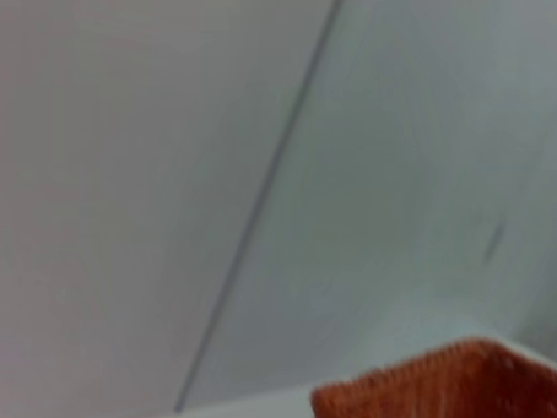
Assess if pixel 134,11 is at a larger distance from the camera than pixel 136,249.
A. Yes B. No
B. No
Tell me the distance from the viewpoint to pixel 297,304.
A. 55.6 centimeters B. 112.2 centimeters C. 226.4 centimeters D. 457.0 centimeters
A. 55.6 centimeters
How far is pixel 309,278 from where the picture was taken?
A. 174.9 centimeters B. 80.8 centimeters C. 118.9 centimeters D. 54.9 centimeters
D. 54.9 centimeters
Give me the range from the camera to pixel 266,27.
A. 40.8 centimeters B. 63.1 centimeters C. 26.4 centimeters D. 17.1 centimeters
A. 40.8 centimeters
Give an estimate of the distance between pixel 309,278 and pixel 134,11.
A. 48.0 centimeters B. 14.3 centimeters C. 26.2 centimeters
C. 26.2 centimeters
